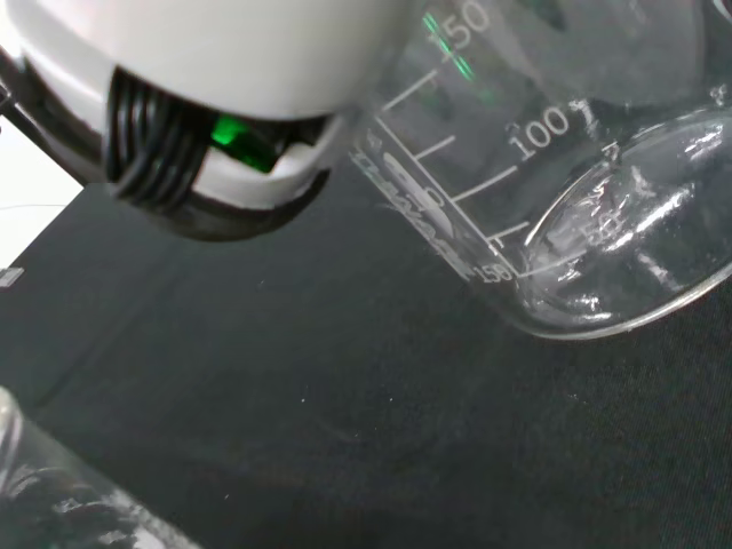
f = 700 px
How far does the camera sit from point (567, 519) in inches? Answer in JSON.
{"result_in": 7.0}
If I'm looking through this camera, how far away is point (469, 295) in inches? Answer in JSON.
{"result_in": 10.2}
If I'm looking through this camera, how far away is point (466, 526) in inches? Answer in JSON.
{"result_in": 7.5}
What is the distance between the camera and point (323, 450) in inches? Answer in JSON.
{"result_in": 9.5}
